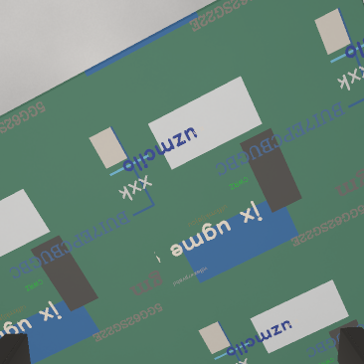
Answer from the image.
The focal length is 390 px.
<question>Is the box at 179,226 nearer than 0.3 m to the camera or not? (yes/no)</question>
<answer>yes</answer>
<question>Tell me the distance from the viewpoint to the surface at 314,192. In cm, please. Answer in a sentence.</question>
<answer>From the viewpoint of this photo, the surface at 314,192 is 14 cm away.</answer>
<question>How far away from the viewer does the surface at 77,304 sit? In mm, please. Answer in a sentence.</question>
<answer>The surface at 77,304 is at a depth of 147 mm.</answer>
